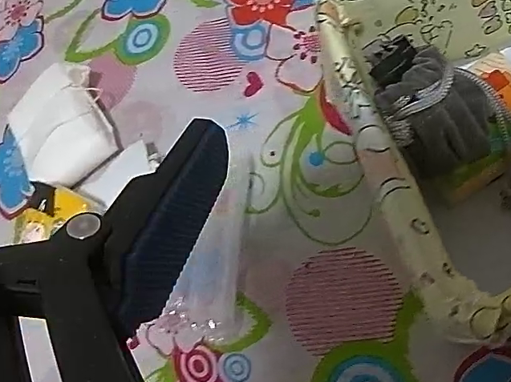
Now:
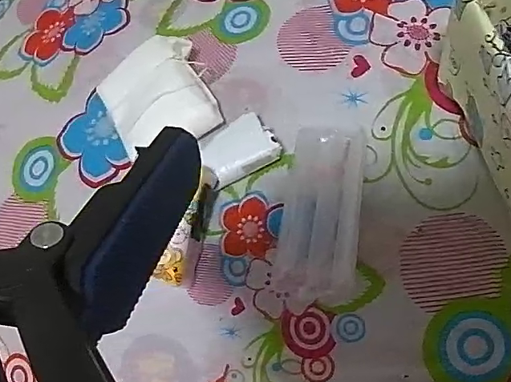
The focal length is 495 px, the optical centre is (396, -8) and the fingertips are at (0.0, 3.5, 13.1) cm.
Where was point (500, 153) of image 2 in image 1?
[373, 190]
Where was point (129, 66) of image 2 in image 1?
[33, 96]
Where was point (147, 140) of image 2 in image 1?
[46, 172]
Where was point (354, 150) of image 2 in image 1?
[240, 179]
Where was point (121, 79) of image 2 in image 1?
[27, 109]
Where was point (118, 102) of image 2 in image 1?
[24, 133]
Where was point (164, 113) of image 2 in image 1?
[60, 144]
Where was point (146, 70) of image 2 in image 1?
[46, 100]
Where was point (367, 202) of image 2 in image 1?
[253, 235]
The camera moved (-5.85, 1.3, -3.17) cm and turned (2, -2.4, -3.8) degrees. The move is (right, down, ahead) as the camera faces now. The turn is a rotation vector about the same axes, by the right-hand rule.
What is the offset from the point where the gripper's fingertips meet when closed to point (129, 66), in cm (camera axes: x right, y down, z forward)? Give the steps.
Same point in image 1: (33, 96)
Lens distortion: too large to triangulate
Depth ≈ 31.2 cm
Right of the camera ≈ -18.9 cm
Down from the camera ≈ 5.3 cm
From the fingertips = (right, down, depth) − fingertips = (-18.9, 5.3, 31.2) − (0.0, 3.5, 13.1) = (-18.9, 1.8, 18.1) cm
Is that point where the fingertips would close? no
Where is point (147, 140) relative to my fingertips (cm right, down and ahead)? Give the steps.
Same point in image 1: (46, 172)
Lens distortion: too large to triangulate
Depth ≈ 27.3 cm
Right of the camera ≈ -15.7 cm
Down from the camera ≈ 9.3 cm
From the fingertips = (right, down, depth) − fingertips = (-15.7, 9.3, 27.3) − (0.0, 3.5, 13.1) = (-15.7, 5.8, 14.2) cm
Is that point where the fingertips would close? no
